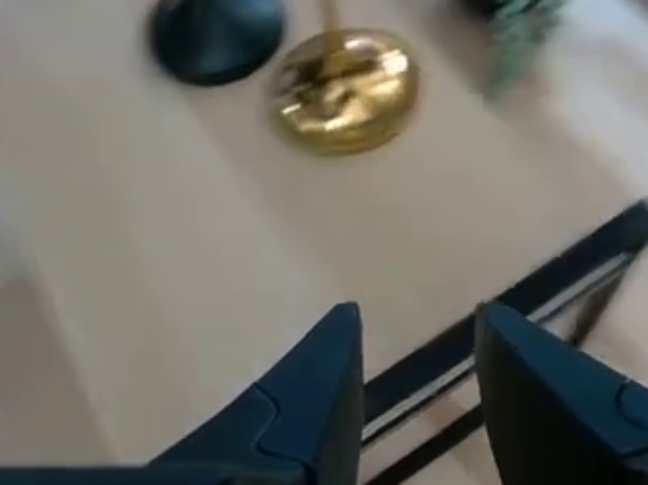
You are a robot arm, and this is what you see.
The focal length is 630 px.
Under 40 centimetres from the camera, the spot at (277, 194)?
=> yes
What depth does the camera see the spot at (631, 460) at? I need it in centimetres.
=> 5.7 centimetres
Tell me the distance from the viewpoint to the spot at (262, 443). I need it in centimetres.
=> 6.2 centimetres
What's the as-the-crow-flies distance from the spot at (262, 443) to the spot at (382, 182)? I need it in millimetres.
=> 201 millimetres
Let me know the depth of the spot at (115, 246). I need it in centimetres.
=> 26.3 centimetres
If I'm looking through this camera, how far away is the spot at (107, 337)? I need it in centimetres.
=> 24.6 centimetres
